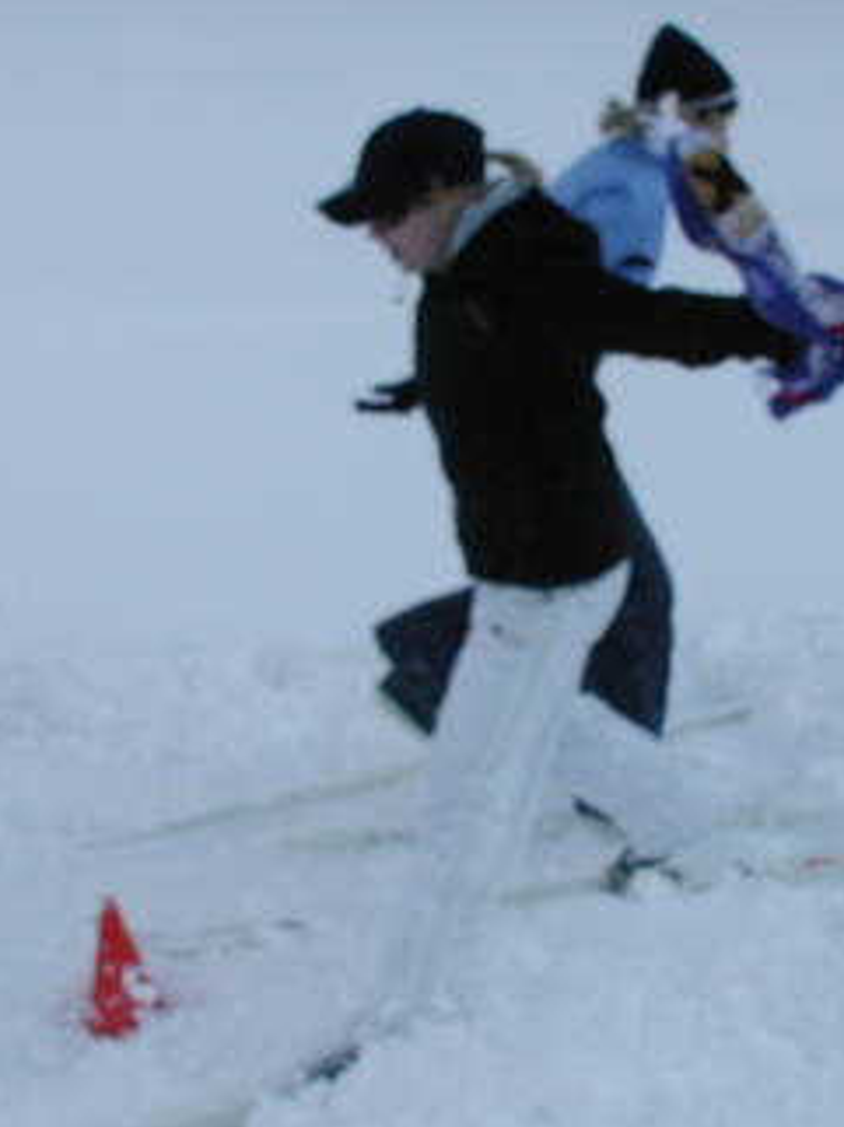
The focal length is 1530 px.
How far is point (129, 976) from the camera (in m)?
3.19
